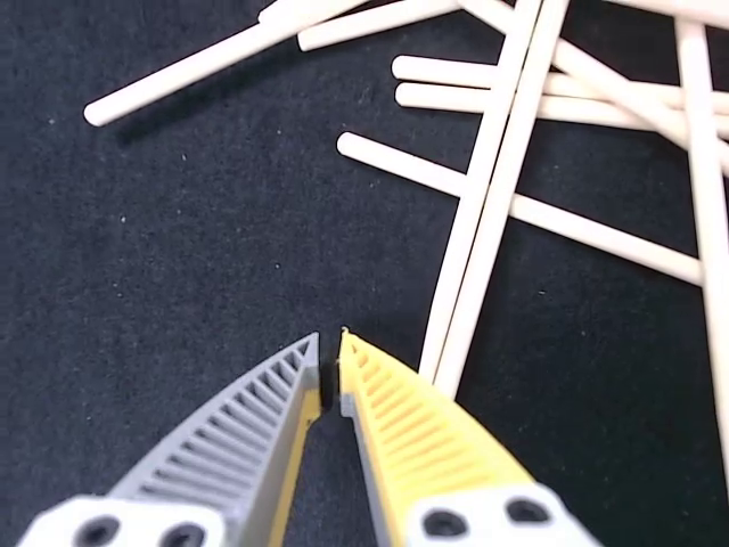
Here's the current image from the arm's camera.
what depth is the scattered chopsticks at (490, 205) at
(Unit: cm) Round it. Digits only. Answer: 13
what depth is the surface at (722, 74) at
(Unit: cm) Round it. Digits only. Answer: 13
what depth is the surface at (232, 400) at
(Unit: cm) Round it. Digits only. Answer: 10
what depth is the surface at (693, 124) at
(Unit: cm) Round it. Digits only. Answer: 12
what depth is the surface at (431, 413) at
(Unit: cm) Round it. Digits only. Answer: 10
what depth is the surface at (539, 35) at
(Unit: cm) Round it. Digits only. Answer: 13
